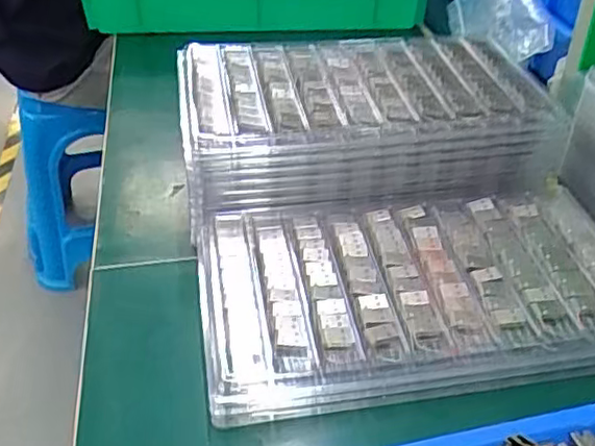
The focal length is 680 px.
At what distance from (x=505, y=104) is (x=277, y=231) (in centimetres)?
20.6

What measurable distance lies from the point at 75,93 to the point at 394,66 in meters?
0.890

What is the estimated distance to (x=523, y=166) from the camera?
0.542 metres

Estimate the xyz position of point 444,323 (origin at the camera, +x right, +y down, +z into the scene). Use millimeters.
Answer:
(93, 64, 427)

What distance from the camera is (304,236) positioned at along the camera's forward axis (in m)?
0.490

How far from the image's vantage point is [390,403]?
40.9 cm

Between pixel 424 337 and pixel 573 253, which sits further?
pixel 573 253

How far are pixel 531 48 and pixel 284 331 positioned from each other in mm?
422

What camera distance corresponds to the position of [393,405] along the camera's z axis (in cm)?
40.9

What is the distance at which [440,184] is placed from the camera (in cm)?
53.6

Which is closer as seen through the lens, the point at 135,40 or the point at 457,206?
the point at 457,206

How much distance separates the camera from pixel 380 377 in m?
0.401

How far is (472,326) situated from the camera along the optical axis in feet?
1.402

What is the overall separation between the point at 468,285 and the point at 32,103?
3.828 ft

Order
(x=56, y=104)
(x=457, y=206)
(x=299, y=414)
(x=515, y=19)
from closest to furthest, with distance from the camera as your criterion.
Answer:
(x=299, y=414) → (x=457, y=206) → (x=515, y=19) → (x=56, y=104)

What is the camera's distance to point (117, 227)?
552 mm

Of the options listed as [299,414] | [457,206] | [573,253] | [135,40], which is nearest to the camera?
[299,414]

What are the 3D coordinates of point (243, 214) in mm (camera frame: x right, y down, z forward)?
(-41, -7, 513)

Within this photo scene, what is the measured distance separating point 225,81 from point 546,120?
257 mm

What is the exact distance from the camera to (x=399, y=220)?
19.94 inches

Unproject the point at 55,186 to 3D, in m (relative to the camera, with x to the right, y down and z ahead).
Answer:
(-0.536, -0.082, 1.519)

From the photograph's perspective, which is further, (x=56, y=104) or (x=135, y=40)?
(x=56, y=104)

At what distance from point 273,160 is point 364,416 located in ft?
0.631
